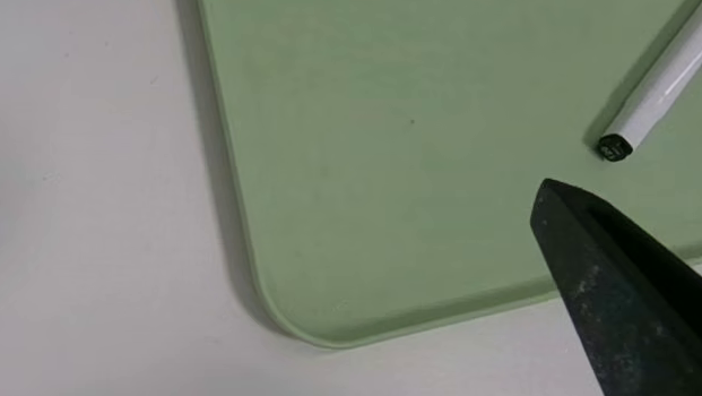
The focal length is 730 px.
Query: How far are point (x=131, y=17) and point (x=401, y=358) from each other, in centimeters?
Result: About 17.9cm.
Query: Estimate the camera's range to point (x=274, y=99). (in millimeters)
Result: About 305mm.
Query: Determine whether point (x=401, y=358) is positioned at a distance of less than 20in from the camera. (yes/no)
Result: Yes.
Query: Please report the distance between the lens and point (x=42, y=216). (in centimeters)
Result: About 26.0cm.
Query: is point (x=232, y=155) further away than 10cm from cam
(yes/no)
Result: Yes.
